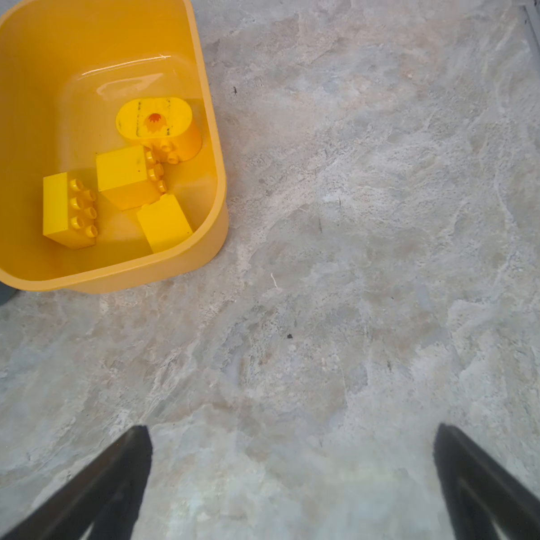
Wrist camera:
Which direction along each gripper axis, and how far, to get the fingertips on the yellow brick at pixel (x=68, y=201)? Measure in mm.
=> Left 172 mm, up 27 mm and forward 173 mm.
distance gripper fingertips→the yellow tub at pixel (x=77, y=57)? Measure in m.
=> Around 0.371 m.
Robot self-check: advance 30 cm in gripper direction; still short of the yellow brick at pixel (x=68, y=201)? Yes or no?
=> No.
